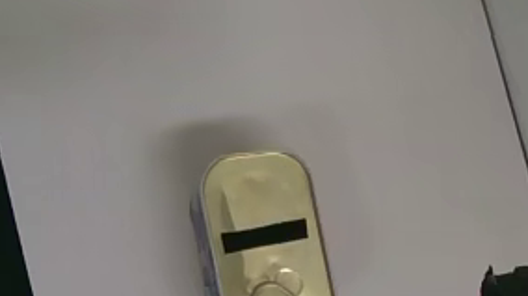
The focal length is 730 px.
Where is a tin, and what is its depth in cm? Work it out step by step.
Pixel: (268, 265)
Edge pixels: (201, 266), (324, 243)
Apparent span = √((324 - 201)² + (266 - 243)²) = 125 px
Actual span ≈ 6.0 cm
Depth = focal length × actual span / apparent span = 730 × 6.0 / 125 = 35.0 cm
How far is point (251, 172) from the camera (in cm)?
35.3
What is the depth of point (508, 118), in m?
0.455
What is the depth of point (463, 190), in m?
0.439
